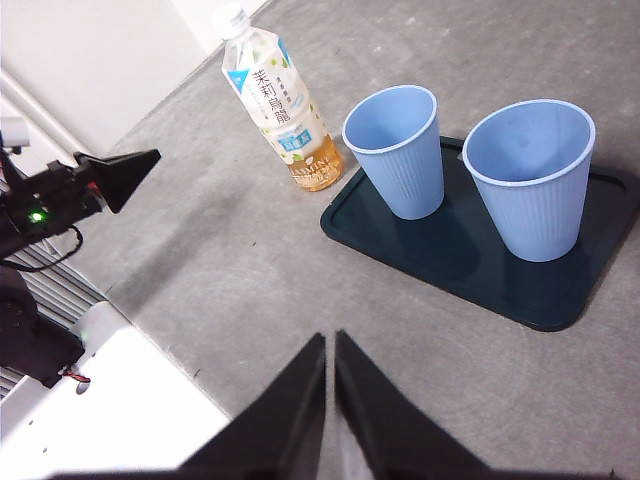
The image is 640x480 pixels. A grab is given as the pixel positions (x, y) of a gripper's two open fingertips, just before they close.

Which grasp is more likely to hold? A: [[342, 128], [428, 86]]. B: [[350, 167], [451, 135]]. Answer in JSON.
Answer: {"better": "B", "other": "slips"}

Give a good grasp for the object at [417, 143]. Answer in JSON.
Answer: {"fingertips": [[350, 161], [446, 121]]}

